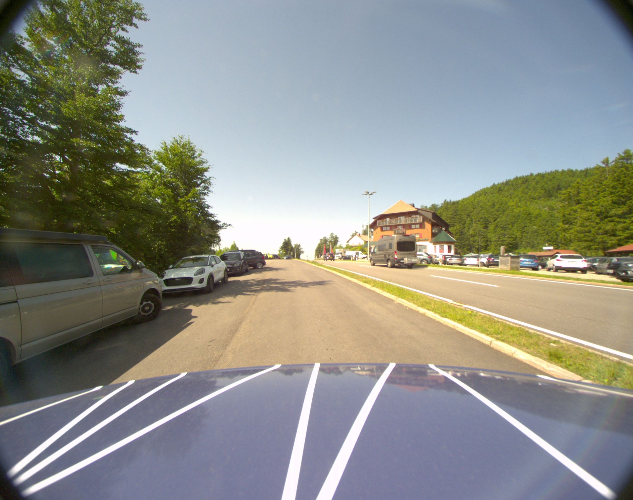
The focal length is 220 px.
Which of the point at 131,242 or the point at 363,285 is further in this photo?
the point at 131,242

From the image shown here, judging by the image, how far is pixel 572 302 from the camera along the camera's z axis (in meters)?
6.22

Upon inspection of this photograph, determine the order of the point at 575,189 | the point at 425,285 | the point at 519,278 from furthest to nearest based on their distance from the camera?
the point at 575,189, the point at 519,278, the point at 425,285

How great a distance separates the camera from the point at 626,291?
766 cm

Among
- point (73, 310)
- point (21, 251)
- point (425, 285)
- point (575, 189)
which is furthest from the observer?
point (575, 189)

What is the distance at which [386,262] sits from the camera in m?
19.0

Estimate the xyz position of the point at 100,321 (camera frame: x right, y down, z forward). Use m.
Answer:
(-3.84, 1.21, 3.92)

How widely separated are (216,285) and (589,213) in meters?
65.5

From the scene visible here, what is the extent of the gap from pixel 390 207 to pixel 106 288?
246ft

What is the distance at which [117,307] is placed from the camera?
4359 mm

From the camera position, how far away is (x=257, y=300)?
7.49m

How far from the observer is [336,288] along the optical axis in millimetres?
9326

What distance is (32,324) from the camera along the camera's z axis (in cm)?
294

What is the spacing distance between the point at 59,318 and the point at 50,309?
0.20 metres

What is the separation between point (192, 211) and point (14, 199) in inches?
325

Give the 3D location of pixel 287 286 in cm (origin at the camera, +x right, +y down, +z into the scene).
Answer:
(-135, 156, 1006)

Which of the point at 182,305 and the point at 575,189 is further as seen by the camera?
the point at 575,189

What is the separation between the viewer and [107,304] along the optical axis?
4125 mm

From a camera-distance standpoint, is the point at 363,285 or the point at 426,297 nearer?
the point at 426,297

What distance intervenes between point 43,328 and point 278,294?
5.87 m

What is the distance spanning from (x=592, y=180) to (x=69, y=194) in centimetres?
7073

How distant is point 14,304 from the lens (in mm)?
2777

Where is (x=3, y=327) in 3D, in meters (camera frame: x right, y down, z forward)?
(-3.77, 0.89, 2.67)
